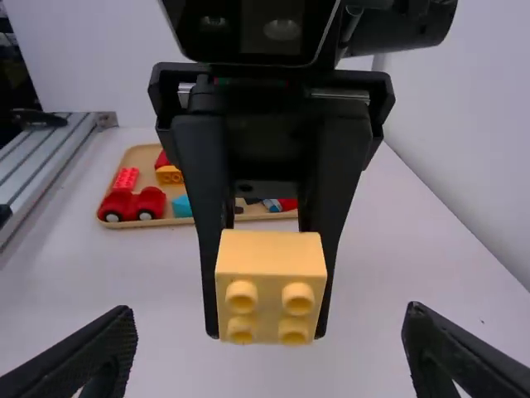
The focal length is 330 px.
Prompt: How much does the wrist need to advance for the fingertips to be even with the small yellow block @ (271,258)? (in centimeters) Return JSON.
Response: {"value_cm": 1.0}

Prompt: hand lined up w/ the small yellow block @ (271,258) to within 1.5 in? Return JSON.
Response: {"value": true}

